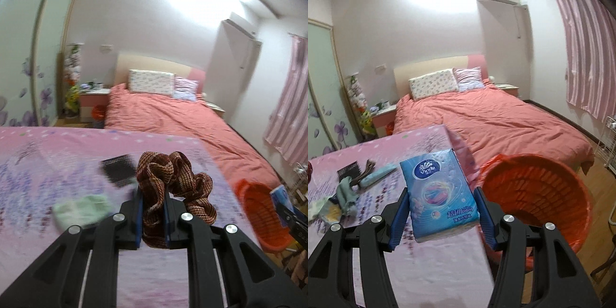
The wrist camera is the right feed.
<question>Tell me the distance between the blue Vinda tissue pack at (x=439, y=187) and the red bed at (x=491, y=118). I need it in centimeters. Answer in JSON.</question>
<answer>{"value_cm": 114.4}</answer>
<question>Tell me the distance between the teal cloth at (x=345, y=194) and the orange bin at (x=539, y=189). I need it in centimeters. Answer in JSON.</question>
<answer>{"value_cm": 49.9}</answer>
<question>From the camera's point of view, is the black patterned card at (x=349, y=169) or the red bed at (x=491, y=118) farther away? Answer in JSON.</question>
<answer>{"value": "red bed"}</answer>
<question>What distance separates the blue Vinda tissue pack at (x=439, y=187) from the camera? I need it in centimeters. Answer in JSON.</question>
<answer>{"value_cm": 10.4}</answer>
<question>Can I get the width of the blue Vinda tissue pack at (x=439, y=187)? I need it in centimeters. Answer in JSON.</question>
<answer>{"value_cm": 4.6}</answer>
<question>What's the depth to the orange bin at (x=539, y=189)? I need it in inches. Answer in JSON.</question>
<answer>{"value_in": 13.9}</answer>
